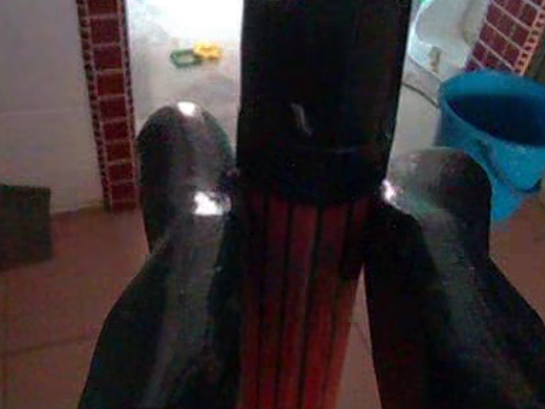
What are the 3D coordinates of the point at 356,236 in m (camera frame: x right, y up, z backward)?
(0.013, -0.005, -0.089)

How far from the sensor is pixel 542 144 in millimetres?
1128

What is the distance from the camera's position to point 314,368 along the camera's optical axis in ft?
0.34

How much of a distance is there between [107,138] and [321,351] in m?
0.93

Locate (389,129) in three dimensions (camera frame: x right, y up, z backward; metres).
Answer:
(0.016, 0.010, -0.079)

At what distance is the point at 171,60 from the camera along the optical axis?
56.90 inches

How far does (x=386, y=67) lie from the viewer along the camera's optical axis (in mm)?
71

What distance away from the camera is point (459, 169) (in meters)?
0.10

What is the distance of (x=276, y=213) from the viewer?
8.5 cm

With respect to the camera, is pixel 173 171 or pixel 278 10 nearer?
pixel 278 10

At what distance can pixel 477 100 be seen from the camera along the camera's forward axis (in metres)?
1.16

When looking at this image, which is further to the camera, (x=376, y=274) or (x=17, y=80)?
(x=17, y=80)

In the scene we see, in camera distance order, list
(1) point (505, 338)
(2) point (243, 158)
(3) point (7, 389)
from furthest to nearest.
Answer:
(3) point (7, 389) > (2) point (243, 158) > (1) point (505, 338)

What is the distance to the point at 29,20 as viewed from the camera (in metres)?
0.82

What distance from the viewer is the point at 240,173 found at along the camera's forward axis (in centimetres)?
8.7

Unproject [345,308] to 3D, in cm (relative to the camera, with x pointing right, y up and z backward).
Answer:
(1.2, -1.7, -9.9)

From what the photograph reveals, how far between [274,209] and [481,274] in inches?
1.17

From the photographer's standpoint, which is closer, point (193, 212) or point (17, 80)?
point (193, 212)

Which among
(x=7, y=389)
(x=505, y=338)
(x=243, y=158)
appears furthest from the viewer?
(x=7, y=389)

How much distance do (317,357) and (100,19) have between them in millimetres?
840

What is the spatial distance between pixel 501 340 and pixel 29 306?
966 millimetres

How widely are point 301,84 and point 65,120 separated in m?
0.94

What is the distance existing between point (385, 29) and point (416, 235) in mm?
27
